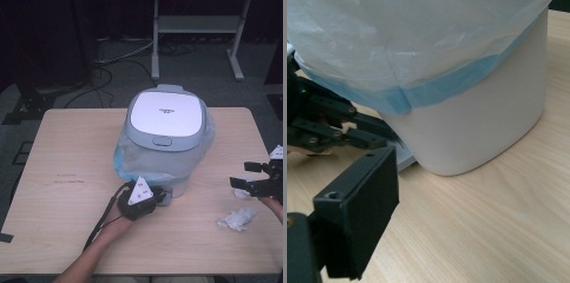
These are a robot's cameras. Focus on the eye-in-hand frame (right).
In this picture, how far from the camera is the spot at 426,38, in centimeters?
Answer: 14.6 centimeters
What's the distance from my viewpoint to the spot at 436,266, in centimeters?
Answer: 22.5 centimeters
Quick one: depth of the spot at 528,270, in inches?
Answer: 7.7 inches
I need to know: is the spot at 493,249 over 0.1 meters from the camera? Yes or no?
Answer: yes
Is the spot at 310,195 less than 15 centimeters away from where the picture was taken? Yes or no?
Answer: no
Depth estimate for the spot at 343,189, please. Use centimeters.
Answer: 7.2 centimeters
